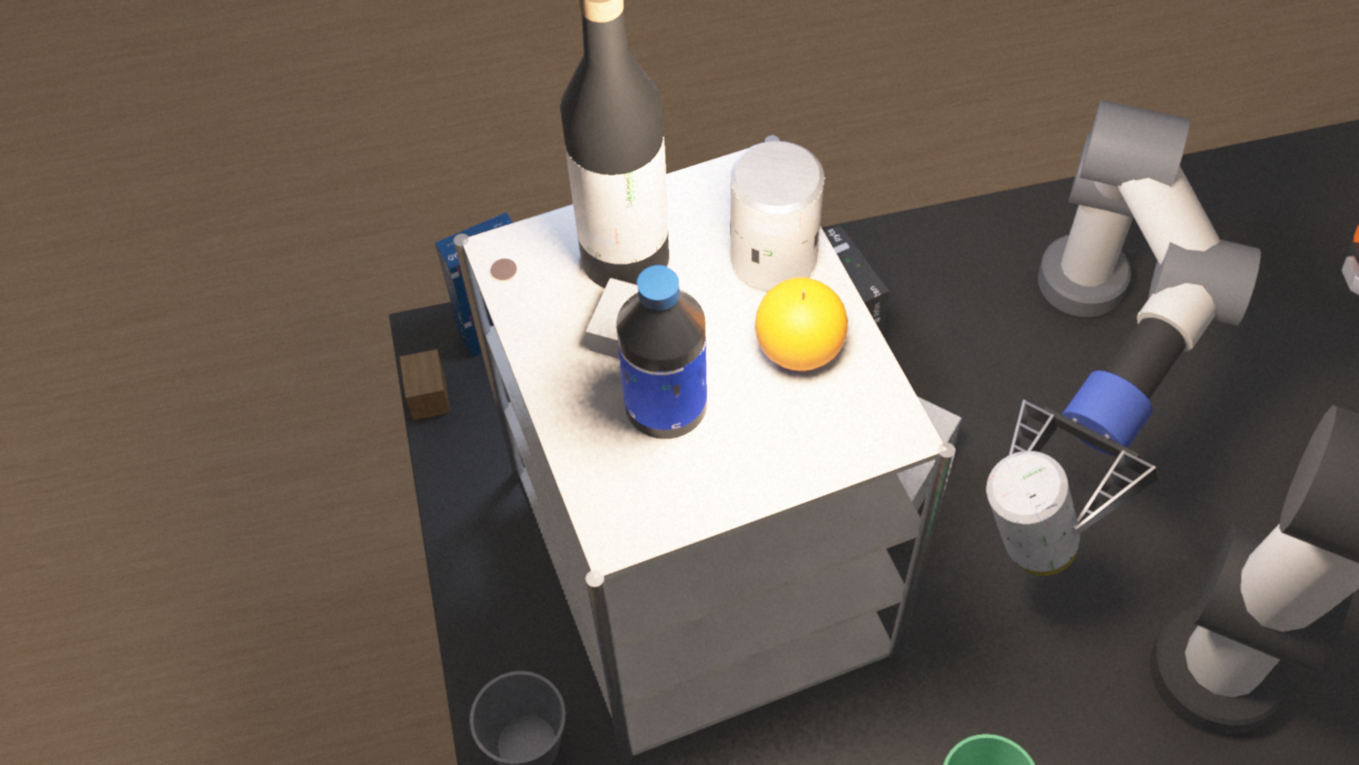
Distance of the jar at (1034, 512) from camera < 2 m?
Yes.

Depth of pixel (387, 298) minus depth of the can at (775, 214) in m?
1.78

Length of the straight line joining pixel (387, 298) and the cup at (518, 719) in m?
1.60

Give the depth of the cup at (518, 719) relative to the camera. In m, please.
1.47

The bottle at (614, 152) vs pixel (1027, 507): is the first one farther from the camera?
No.

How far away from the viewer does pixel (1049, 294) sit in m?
1.72

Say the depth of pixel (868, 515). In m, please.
1.27

